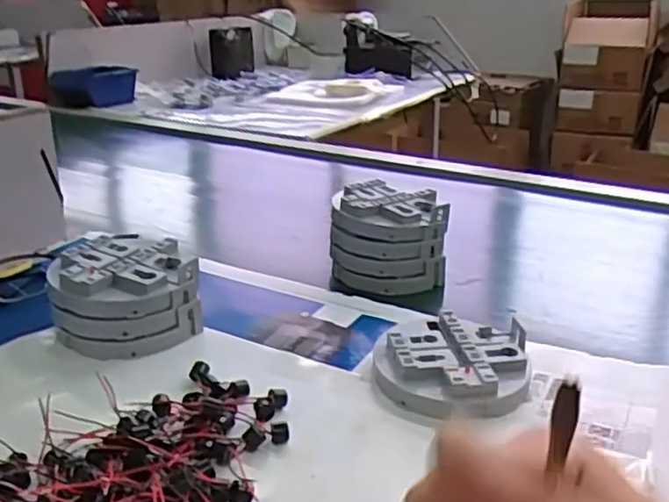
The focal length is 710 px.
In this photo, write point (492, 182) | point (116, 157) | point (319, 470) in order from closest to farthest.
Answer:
point (319, 470), point (492, 182), point (116, 157)

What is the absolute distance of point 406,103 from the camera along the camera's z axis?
138.7 centimetres

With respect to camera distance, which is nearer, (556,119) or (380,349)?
(380,349)

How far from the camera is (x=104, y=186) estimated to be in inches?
79.19

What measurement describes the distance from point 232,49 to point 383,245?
119.5 cm

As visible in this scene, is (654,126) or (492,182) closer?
(492,182)

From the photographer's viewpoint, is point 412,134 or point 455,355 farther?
point 412,134

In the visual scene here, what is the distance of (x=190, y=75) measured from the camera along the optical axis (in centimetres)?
158.3

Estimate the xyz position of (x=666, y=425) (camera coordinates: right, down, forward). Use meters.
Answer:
(0.200, 0.105, 0.425)

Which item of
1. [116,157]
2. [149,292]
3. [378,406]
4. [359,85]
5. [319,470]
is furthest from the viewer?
[116,157]

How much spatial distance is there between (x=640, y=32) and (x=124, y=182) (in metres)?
1.832

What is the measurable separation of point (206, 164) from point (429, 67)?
2.275 feet

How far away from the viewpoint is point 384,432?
420 mm

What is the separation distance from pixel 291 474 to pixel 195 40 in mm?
1411

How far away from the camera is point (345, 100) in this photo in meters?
1.332

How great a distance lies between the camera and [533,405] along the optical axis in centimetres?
44.8

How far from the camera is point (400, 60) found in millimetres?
1615

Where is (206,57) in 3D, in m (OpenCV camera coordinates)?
(-0.295, -0.447, 1.630)

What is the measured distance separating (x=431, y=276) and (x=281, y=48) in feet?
4.374

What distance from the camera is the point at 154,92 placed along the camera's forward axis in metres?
1.465

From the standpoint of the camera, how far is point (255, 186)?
170.8cm

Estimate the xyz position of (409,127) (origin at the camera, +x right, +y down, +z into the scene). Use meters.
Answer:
(0.272, -0.447, 2.561)

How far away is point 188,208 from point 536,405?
5.648 feet
